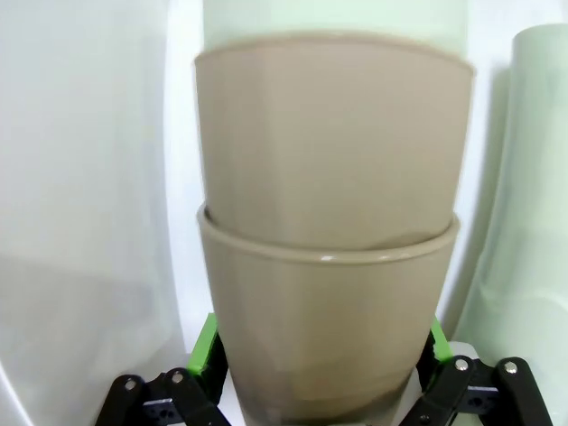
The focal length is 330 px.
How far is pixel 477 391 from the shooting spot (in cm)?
7.7

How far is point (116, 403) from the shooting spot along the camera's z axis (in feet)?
0.25

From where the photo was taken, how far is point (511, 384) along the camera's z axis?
0.226 ft

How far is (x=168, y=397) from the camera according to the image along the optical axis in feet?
0.28

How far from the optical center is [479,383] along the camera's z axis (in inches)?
3.07

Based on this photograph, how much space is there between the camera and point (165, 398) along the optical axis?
3.31 inches

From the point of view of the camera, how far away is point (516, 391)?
66 mm
